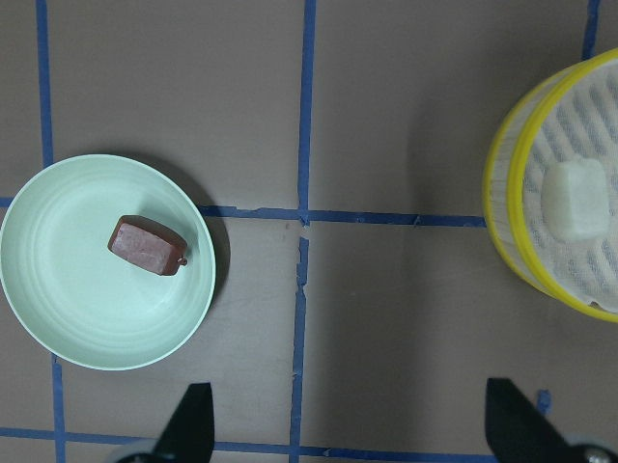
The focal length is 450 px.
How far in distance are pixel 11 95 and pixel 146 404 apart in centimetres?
32.4

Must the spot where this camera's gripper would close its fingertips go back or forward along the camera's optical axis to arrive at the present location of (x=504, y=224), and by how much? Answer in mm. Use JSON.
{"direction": "forward", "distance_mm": 214}

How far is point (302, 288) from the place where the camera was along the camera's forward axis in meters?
0.432

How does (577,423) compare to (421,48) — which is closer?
(421,48)

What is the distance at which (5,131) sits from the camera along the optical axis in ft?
1.375

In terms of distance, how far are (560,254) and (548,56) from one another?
0.177m

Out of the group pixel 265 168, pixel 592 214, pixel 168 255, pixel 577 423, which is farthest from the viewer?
pixel 577 423

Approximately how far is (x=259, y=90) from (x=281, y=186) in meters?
0.089

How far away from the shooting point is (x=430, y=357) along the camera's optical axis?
17.25 inches

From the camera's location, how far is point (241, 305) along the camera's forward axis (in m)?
0.436

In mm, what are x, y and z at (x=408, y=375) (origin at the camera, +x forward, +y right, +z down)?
(441, 96, 140)

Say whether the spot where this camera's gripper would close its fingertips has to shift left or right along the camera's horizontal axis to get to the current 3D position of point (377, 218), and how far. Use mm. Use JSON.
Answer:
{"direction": "right", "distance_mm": 49}

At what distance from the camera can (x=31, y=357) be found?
450mm

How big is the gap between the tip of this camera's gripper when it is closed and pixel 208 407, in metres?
0.049

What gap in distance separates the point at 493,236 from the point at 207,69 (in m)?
0.301

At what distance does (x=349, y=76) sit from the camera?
0.403 m

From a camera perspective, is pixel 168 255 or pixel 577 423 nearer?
pixel 168 255

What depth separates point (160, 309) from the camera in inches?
17.02

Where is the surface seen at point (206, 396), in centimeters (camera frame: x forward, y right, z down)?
(13.9, -3.3, 5.1)

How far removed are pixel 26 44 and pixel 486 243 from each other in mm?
462

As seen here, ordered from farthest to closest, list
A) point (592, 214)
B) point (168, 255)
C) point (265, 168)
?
point (265, 168), point (168, 255), point (592, 214)

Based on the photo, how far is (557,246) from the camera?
36.3 cm

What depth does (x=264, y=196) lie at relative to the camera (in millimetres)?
420

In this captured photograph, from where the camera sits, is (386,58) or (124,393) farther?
(124,393)

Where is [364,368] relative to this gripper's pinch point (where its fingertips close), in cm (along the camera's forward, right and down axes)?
(28.1, 4.0, 7.6)

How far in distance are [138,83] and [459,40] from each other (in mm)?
291

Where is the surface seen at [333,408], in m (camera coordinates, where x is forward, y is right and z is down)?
(0.449, 0.022, 0.176)
